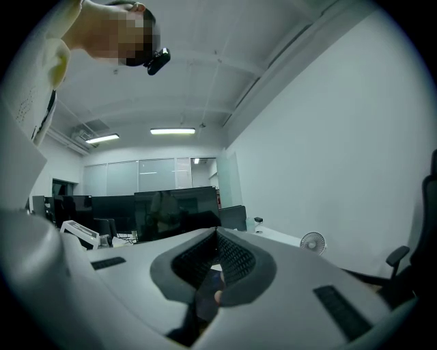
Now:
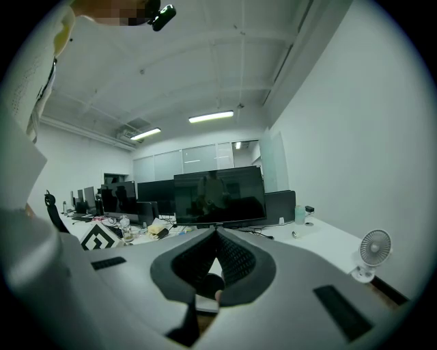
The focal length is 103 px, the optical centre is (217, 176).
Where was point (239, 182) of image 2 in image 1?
[197, 197]
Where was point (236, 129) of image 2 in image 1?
[196, 146]
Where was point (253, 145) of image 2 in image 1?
[211, 162]
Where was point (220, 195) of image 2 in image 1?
[178, 210]
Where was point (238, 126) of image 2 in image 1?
[198, 143]
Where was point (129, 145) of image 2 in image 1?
[83, 148]
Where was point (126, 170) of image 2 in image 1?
[76, 177]
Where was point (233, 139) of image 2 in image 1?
[192, 154]
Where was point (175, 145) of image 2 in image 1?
[132, 155]
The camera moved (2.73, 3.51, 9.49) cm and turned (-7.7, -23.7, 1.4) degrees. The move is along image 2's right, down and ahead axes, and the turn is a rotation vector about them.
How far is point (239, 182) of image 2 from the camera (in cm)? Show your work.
Same point in image 1: (197, 197)
Lens distortion: small
Corrected for the turn = (197, 197) rotated by (7.7, 23.7, -1.4) degrees = (241, 183)
Shift in x = 241 - 239 = 2 px, too small to triangulate
Depth by eye ≈ 65.4 cm
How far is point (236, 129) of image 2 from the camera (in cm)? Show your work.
Same point in image 1: (196, 146)
Lens distortion: small
Corrected for the turn = (196, 146) rotated by (7.7, 23.7, -1.4) degrees = (238, 130)
Shift in x = 238 - 236 = 2 px, too small to triangulate
Depth by eye ≈ 309.8 cm
